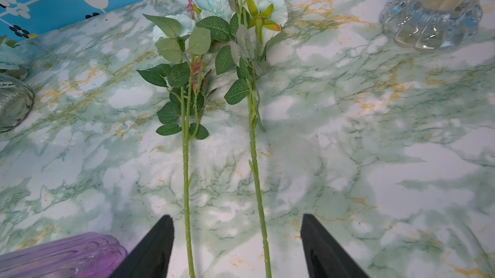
Moving the vase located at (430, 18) which way, left or right, would make it more off-centre in the picture? Answer: right
In a 1x2 grid whose cells are indexed by decreasing x, which cell contains the vase, column 0 or column 1? Answer: column 0
